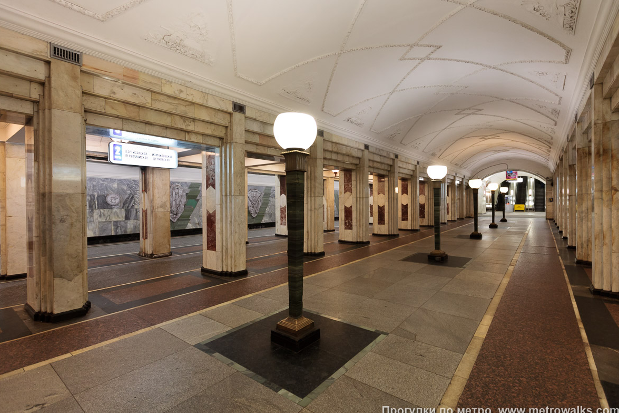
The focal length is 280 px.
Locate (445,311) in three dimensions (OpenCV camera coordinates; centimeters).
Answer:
(194, 149, 397)

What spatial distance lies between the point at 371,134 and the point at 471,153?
42.3 ft

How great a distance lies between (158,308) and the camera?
437 cm

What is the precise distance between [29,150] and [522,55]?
984 centimetres

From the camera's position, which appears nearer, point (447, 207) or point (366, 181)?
point (366, 181)

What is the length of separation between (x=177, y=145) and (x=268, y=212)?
1273 cm

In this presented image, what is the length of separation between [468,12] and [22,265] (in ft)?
35.6

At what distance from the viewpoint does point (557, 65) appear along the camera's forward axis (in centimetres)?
633

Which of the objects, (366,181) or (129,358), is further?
(366,181)

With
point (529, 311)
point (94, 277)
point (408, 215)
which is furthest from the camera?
point (408, 215)

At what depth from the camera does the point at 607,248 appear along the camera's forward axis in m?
4.71

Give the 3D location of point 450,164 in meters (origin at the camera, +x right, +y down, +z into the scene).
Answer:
(10.22, -3.01, 20.20)

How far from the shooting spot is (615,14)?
372 cm

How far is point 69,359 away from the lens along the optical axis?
2882 mm

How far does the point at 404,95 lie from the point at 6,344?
33.0 feet

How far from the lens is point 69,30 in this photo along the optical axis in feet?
13.3

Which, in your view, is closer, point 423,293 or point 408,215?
point 423,293

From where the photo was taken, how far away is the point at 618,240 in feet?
15.0

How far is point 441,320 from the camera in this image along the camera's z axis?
3.68m

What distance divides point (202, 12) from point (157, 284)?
511 centimetres

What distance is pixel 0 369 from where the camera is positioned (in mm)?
2730

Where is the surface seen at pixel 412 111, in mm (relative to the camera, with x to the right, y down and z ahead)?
(3813, -3518, 10358)

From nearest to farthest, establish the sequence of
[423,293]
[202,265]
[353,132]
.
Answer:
1. [423,293]
2. [202,265]
3. [353,132]
